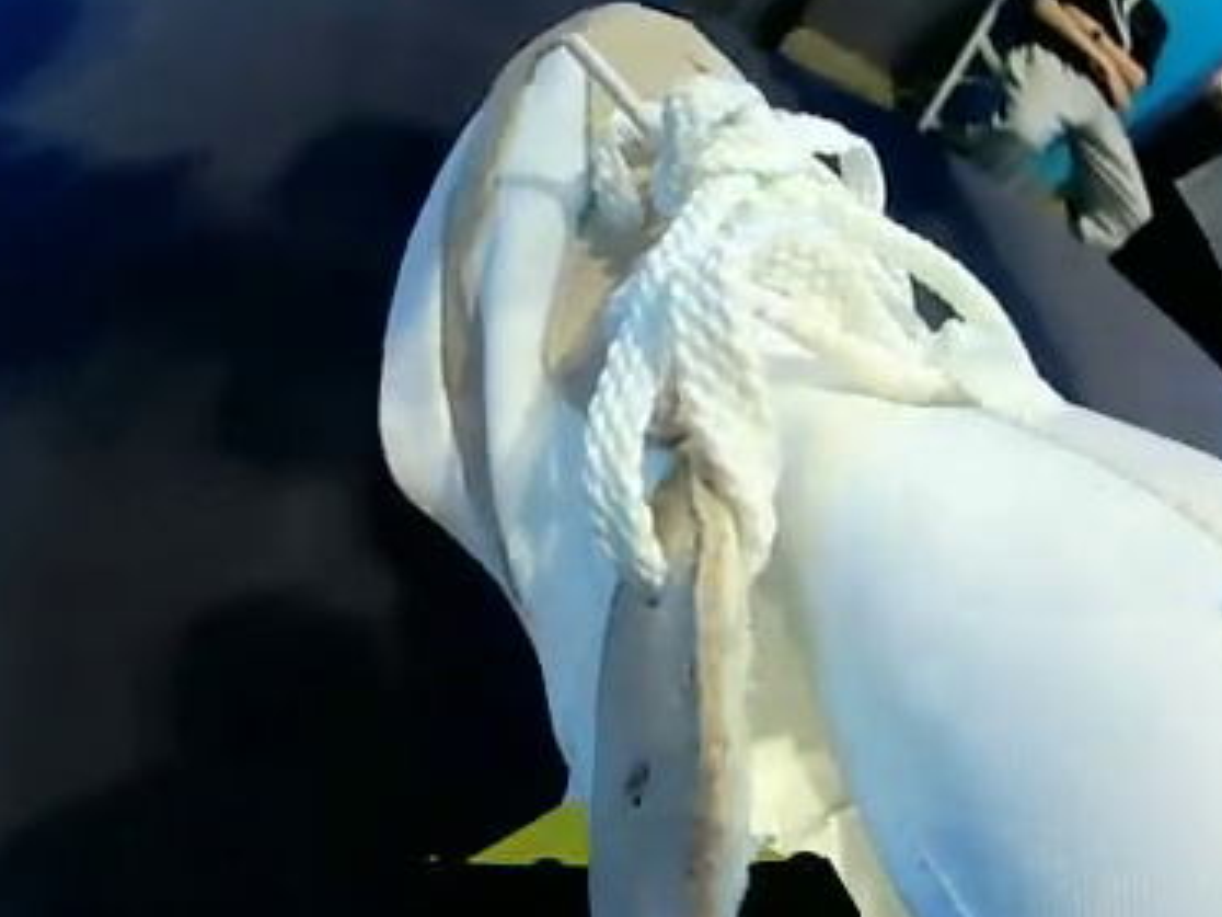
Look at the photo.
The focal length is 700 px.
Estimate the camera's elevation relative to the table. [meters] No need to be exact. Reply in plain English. The lens's height over the table is 0.21 m.
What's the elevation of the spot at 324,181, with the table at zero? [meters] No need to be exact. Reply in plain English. Measured up from the table, the spot at 324,181 is at 0.00 m.
